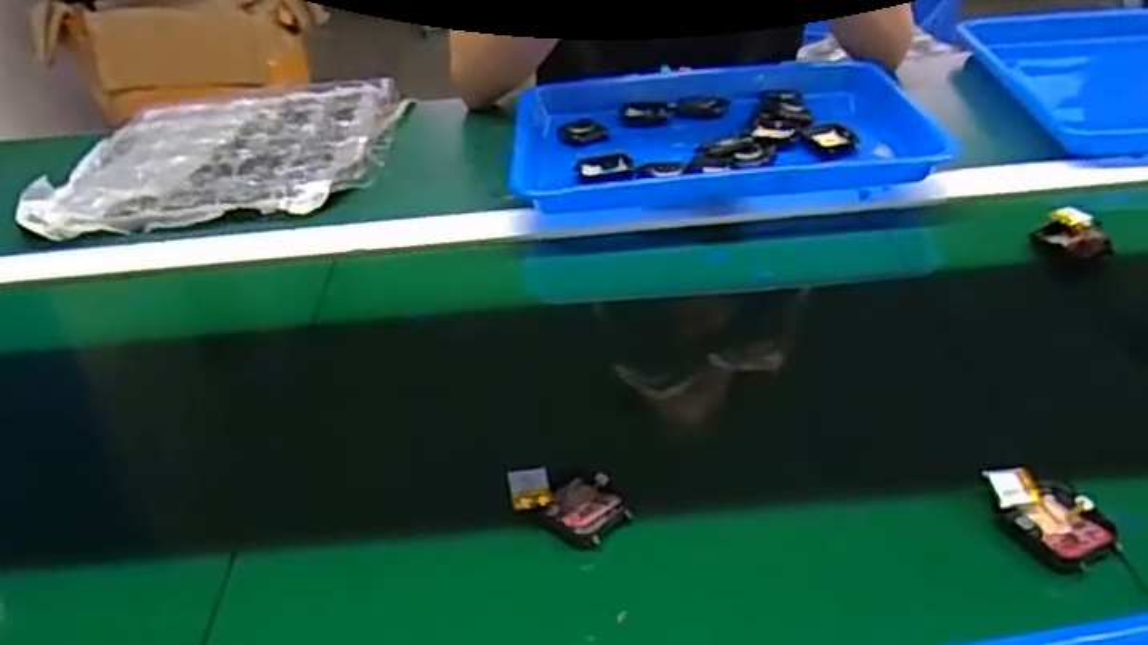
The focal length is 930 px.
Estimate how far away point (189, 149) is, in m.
0.859
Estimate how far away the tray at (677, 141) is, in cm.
79.7
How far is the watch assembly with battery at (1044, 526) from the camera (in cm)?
43.3
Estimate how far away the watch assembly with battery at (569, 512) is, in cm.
46.3
